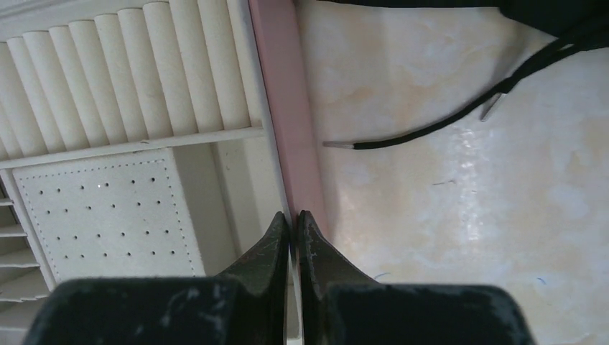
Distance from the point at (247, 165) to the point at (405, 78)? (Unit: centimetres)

10.9 cm

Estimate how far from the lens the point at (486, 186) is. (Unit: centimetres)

19.2 cm

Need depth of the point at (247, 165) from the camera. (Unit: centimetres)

19.4 cm

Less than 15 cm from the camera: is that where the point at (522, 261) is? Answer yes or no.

no

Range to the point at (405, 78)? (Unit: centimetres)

18.4 cm

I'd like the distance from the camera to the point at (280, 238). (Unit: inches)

4.1 in

